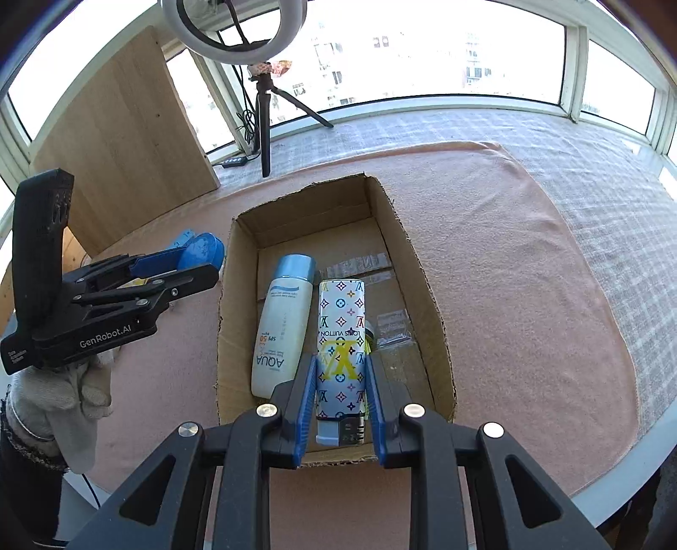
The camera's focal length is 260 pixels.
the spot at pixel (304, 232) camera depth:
12.3 in.
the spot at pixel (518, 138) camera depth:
14.3 in.
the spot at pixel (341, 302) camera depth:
4.9 in.
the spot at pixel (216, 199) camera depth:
17.4 in.
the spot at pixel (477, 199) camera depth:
11.7 in.
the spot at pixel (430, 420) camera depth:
2.8 in.
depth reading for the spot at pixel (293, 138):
19.5 in.
